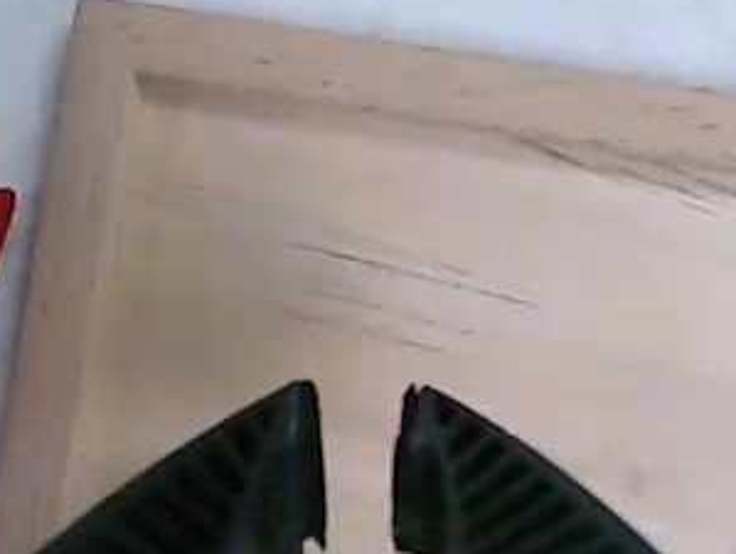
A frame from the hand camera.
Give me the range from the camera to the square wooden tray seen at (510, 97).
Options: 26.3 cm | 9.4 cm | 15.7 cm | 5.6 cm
15.7 cm
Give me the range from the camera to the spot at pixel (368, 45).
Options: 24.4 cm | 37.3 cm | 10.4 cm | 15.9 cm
15.9 cm
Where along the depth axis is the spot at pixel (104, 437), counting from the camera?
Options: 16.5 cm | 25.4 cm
16.5 cm
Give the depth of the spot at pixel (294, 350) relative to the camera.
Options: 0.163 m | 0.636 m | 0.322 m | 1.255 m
0.163 m
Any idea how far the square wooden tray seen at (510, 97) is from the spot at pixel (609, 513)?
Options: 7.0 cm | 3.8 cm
7.0 cm
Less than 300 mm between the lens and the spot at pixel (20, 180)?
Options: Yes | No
Yes
